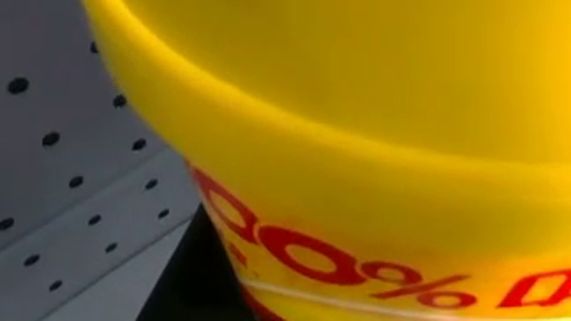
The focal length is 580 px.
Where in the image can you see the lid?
(496, 37)

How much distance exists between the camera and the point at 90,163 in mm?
227

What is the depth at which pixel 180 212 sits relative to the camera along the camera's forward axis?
0.895ft

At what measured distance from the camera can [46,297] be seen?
0.248 meters

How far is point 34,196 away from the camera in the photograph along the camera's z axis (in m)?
0.219

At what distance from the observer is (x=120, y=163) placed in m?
0.236

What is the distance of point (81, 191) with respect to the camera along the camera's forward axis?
0.230 m

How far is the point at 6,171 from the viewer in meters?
0.206
